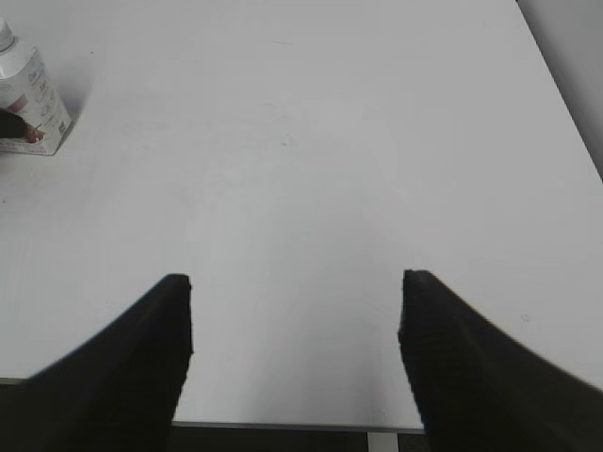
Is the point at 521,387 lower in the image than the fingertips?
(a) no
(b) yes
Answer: b
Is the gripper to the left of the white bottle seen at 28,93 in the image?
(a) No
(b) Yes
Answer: a
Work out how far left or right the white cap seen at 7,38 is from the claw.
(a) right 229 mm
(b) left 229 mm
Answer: b
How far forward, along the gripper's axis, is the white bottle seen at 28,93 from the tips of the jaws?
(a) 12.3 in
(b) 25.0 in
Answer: a
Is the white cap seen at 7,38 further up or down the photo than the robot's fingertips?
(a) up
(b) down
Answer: a
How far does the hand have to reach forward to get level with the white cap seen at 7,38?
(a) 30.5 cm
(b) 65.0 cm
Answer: a
